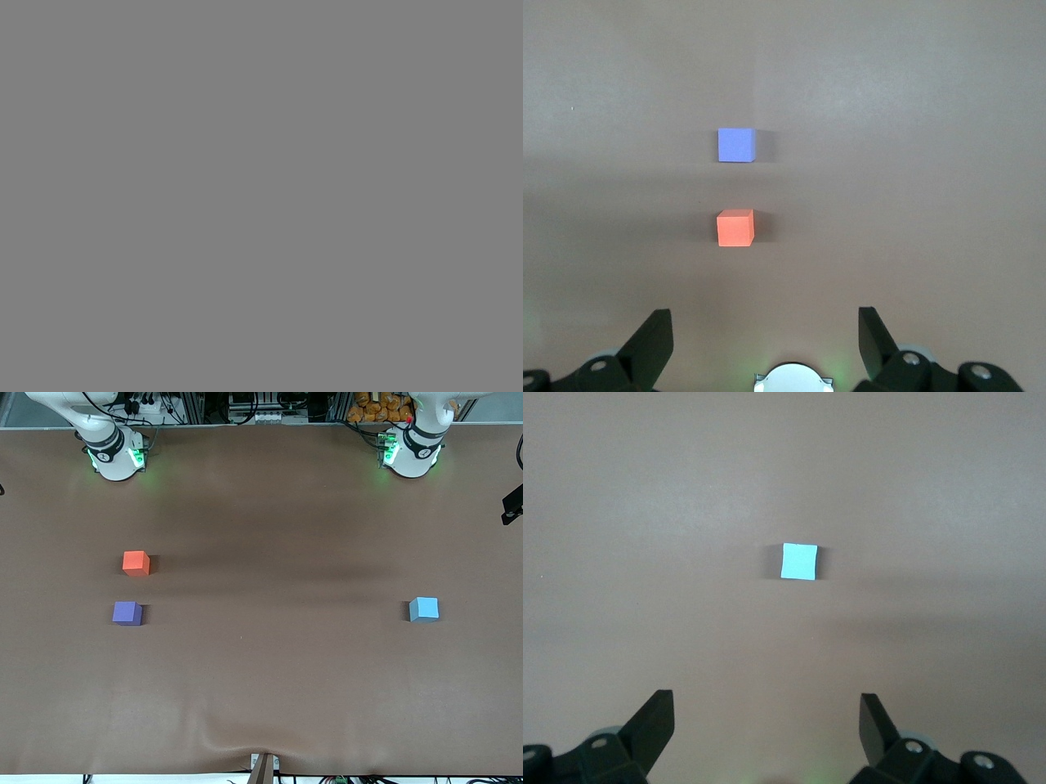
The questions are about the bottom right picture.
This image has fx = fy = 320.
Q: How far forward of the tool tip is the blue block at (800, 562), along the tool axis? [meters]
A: 0.399 meters
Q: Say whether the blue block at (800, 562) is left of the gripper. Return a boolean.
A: False
